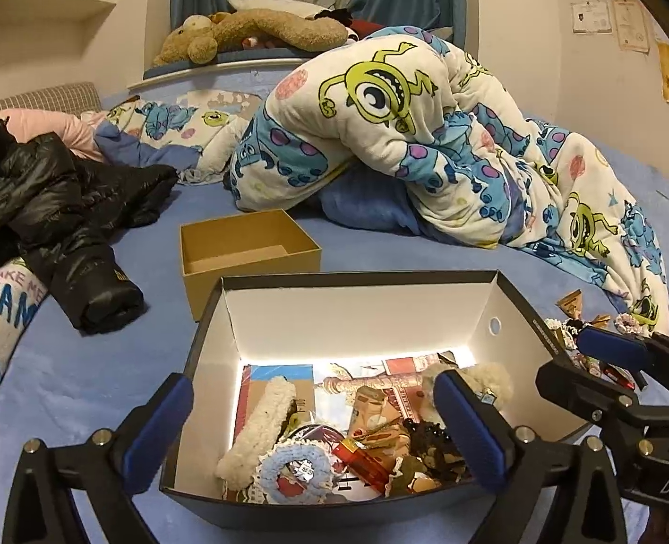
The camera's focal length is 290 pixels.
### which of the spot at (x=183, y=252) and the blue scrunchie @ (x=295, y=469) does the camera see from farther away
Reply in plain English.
Of the spot at (x=183, y=252) and the blue scrunchie @ (x=295, y=469), the more remote from the camera is the spot at (x=183, y=252).

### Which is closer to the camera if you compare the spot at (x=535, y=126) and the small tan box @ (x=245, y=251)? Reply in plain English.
Out of the spot at (x=535, y=126) and the small tan box @ (x=245, y=251), closest to the camera is the small tan box @ (x=245, y=251).

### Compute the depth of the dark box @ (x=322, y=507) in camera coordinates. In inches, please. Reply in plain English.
The dark box @ (x=322, y=507) is at a depth of 4.1 in.

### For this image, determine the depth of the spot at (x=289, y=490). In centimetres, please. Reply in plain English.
The spot at (x=289, y=490) has a depth from the camera of 18.7 cm.

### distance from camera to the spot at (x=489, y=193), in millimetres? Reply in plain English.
The z-distance from the camera to the spot at (x=489, y=193) is 565 mm.

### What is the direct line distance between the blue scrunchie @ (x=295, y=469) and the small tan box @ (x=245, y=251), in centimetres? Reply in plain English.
distance from the blue scrunchie @ (x=295, y=469) to the small tan box @ (x=245, y=251) is roughly 41.8 cm

